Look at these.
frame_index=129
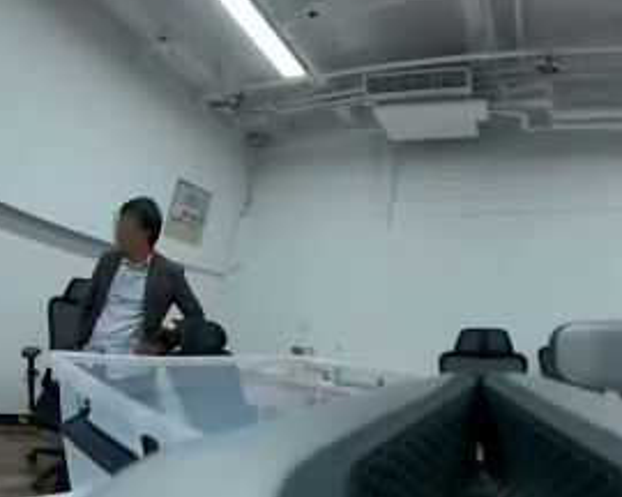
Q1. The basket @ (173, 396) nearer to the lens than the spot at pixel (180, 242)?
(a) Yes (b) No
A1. a

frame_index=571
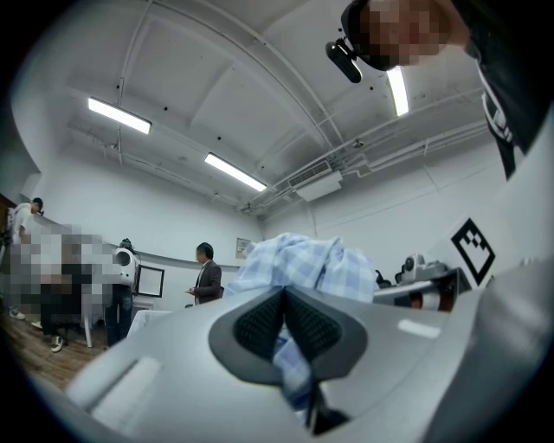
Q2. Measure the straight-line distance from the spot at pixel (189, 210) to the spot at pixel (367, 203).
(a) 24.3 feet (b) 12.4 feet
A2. b

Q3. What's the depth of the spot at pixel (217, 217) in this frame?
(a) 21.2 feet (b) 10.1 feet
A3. b

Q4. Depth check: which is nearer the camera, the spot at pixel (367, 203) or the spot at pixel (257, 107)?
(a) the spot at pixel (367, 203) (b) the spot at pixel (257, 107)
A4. b

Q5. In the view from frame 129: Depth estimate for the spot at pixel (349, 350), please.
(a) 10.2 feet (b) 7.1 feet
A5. a

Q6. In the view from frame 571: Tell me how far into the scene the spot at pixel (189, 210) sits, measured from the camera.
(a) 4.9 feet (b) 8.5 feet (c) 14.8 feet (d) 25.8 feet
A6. b

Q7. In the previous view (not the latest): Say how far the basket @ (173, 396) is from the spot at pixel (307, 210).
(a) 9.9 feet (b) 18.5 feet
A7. a

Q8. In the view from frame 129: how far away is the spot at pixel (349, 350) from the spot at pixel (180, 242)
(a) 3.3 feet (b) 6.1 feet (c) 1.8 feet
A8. b

